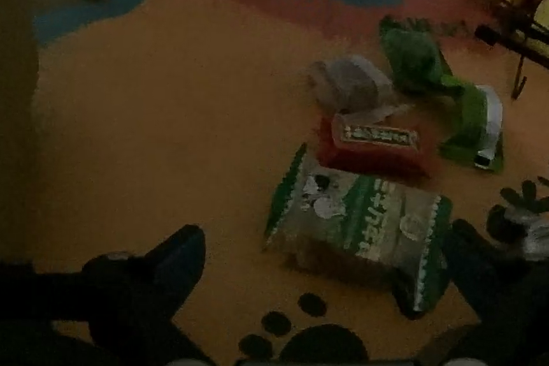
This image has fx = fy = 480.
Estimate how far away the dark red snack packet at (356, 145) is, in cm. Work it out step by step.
Real span: about 5.9 cm
Opposite edges: (318, 138), (427, 158)
Span in the image = sqrt((427 - 318)^2 + (158 - 138)^2) = 111 px
Depth = focal length * real span / span in the image = 480 * 5.9 / 111 = 25.5 cm
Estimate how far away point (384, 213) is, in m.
0.197
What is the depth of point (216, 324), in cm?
16.4
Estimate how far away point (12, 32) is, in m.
0.158
